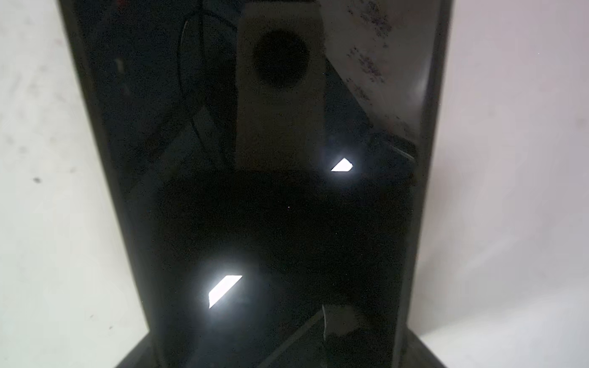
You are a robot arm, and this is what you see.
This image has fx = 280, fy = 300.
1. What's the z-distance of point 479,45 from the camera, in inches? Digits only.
2.6
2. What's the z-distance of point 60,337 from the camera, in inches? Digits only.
5.0
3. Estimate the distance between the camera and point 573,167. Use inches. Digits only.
2.9
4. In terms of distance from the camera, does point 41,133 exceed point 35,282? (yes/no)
No
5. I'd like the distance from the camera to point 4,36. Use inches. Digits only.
3.0
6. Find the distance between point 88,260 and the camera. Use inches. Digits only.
4.2
